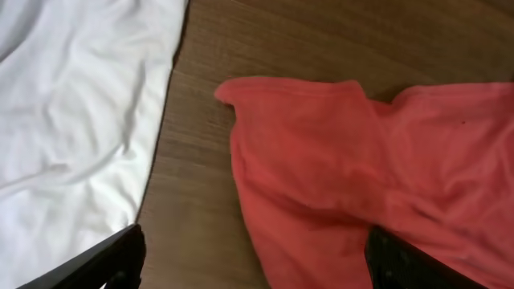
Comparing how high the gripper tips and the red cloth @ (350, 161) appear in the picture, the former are lower.
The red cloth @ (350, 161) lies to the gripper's right.
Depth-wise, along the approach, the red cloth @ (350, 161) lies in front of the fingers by 0.135 m.
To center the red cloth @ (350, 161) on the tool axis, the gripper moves 0.085 m to the right and 0.045 m down.
